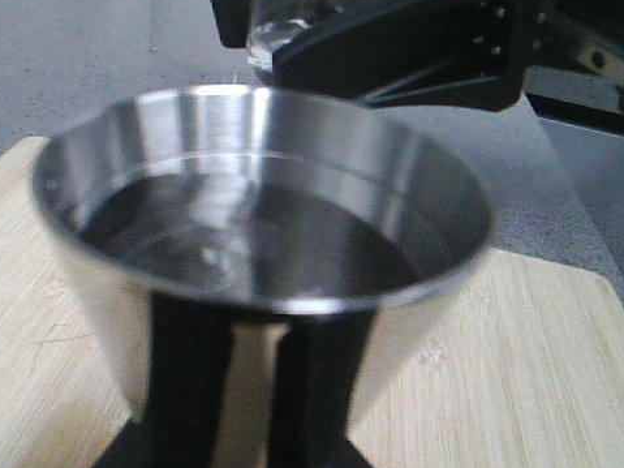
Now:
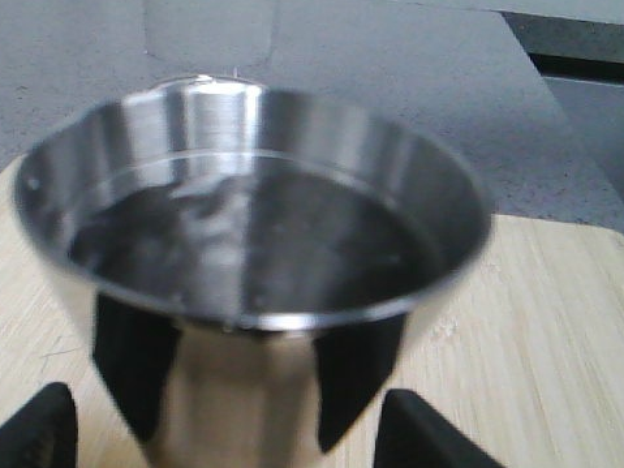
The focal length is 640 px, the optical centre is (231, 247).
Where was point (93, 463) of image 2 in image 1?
[80, 456]
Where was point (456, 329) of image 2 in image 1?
[444, 355]
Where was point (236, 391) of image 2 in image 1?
moved
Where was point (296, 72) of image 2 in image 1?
hidden
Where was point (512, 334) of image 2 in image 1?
[497, 365]
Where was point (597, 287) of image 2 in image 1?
[580, 328]
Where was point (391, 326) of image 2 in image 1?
moved
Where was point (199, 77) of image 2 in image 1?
[206, 78]
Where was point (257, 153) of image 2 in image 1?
moved
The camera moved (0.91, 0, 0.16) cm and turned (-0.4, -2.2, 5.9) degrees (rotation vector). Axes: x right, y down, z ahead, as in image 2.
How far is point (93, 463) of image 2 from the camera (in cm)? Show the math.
In image 1: (80, 456)
Lens distortion: small
Corrected for the turn = (80, 456) rotated by (0.4, 2.2, -5.9) degrees = (128, 463)
Parallax in x = 128 - 93 = 35 px
Pixels from centre = 128 - 231 = -103 px
Depth = (focal length * move right - pixels from centre * move ahead) / parallax = (640 * 0.91 - (-103) * 0.16) / 35 = (582.4 - (-16.48)) / 35 = 598.88 / 35 = 17.1 cm
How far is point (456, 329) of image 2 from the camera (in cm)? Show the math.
In image 1: (444, 355)
Lens distortion: small
Corrected for the turn = (444, 355) rotated by (0.4, 2.2, -5.9) degrees = (481, 328)
Parallax in x = 481 - 456 = 25 px
Pixels from centre = 481 - 231 = 250 px
Depth = (focal length * move right - pixels from centre * move ahead) / parallax = (640 * 0.91 - 250 * 0.16) / 25 = (582.4 - 40) / 25 = 542.4 / 25 = 21.7 cm
